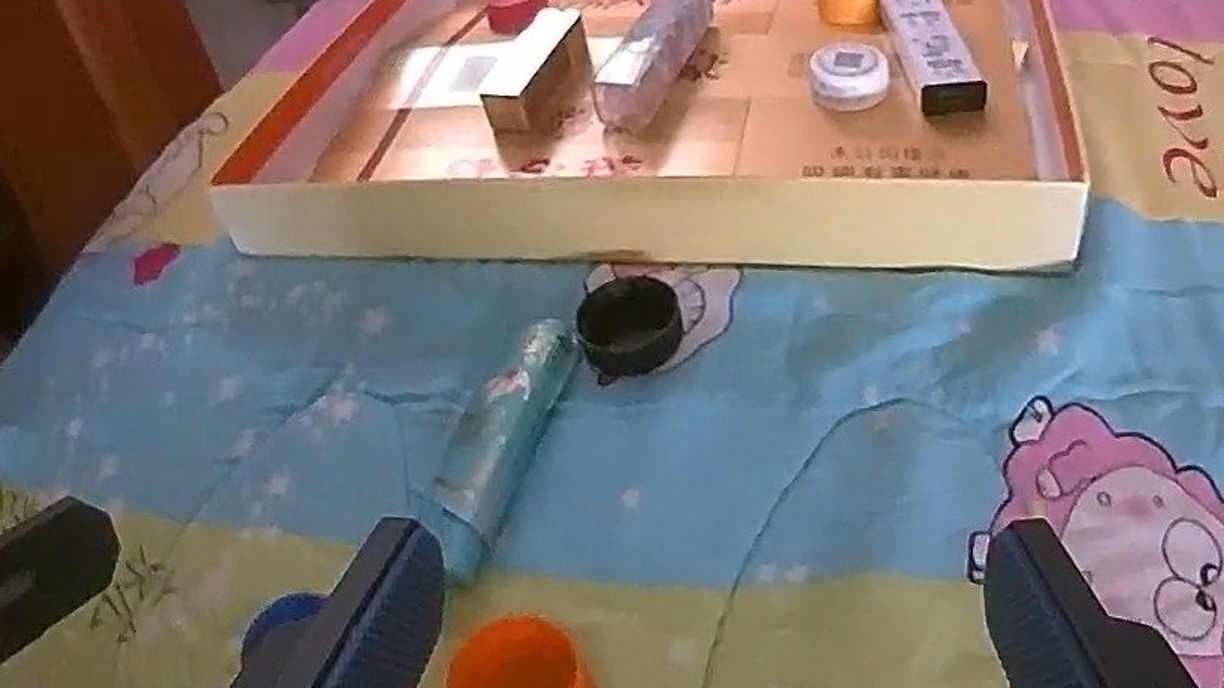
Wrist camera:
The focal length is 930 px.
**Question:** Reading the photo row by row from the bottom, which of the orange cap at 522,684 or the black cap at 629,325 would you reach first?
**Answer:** the orange cap

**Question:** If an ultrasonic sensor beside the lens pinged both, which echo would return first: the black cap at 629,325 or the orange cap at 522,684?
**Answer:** the orange cap

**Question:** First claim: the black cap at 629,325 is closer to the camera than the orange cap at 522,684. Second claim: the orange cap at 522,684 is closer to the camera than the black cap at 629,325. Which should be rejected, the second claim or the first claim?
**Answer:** the first claim

